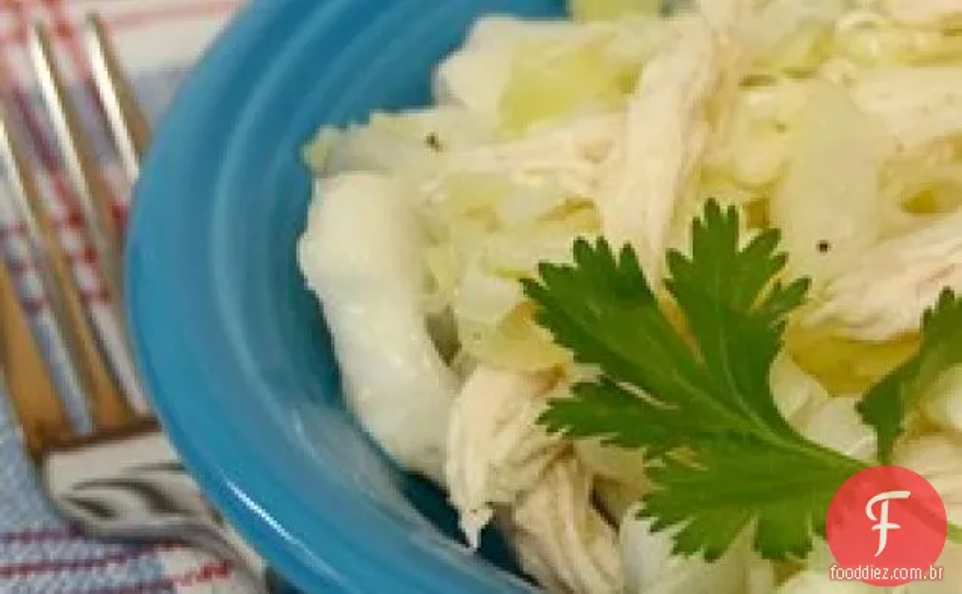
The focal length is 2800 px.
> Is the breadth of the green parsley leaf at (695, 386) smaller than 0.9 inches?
no
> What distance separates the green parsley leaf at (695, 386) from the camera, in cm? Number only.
32.9
